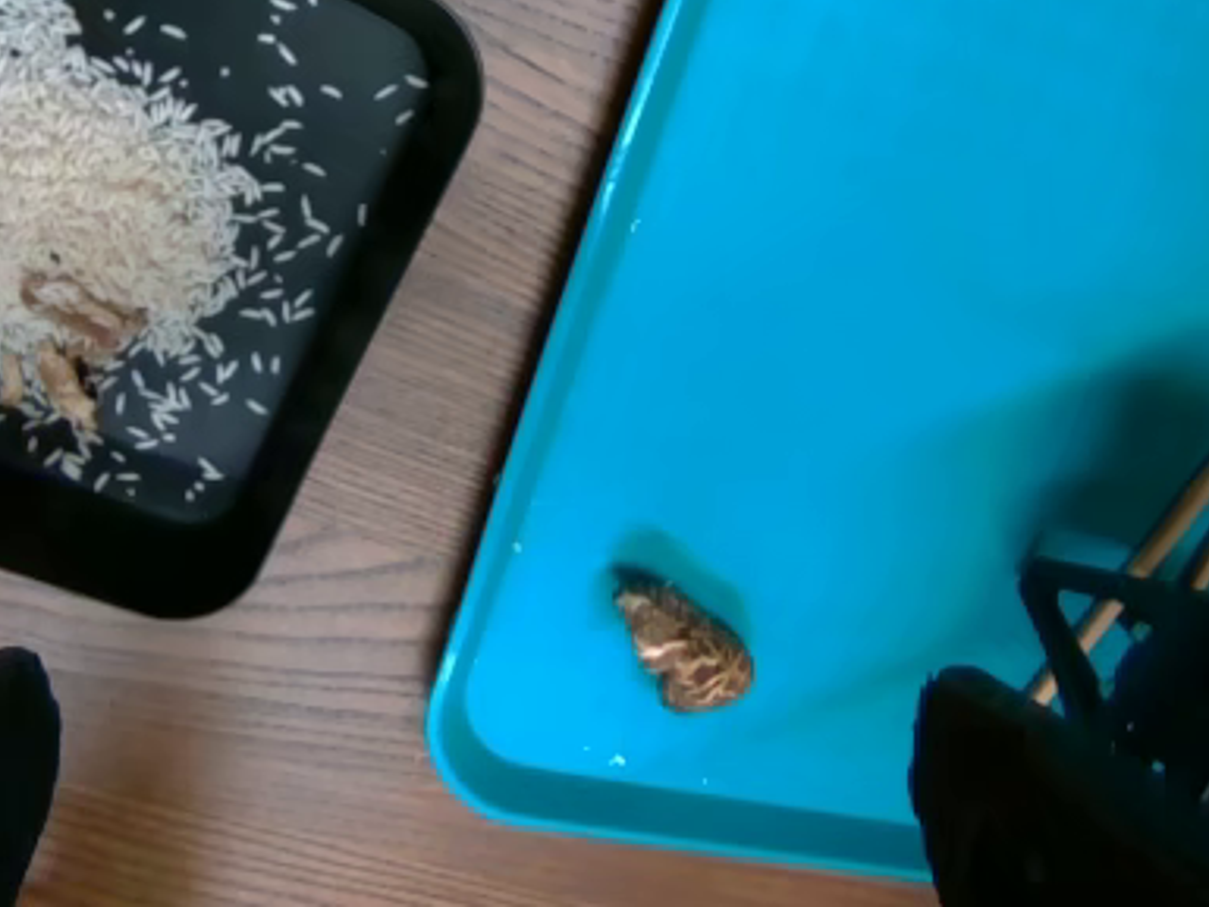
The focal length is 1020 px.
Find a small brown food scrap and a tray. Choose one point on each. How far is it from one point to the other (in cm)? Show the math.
Small brown food scrap: at (692, 654), depth ≈ 33.1 cm
Tray: at (1069, 73), depth ≈ 31.6 cm
Difference across the image ≈ 21.8 cm
Depth difference = 33.1 - 31.6 = 1.5 cm
Total distance = sqrt(difference across the image^2 + depth difference^2) = sqrt(21.8^2 + 1.5^2) = 21.9 cm
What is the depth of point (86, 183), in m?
0.278
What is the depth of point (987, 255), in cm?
33.2
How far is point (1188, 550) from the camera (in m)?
0.384
